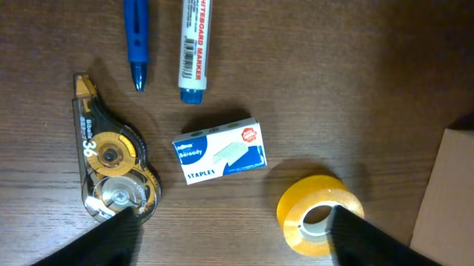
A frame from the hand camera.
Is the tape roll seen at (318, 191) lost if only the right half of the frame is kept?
no
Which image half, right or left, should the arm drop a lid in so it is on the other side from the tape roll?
left
